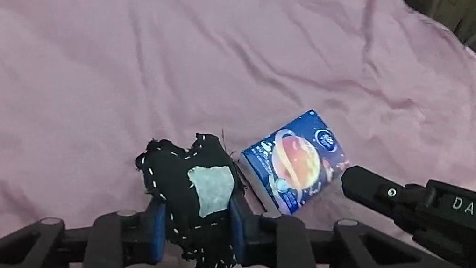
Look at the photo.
A list of the two items meant to run from right to left was accidentally written left to right. Which item heads that mistaken list, the black stitched cloth toy @ (x=194, y=183) or the blue pack @ (x=295, y=162)?
=> The black stitched cloth toy.
If the image is given a quarter turn clockwise, would the black stitched cloth toy @ (x=194, y=183) end up below or above the blue pack @ (x=295, y=162)?
=> Above.
Which statement about distance from the camera is true: the black stitched cloth toy @ (x=194, y=183) is nearer or the blue pack @ (x=295, y=162) is nearer?
=> The black stitched cloth toy is nearer.
If the lens is focused on the black stitched cloth toy @ (x=194, y=183), should I tell the photographer to turn the focus farther or nearer to sharpen the blue pack @ (x=295, y=162)?
=> Farther.
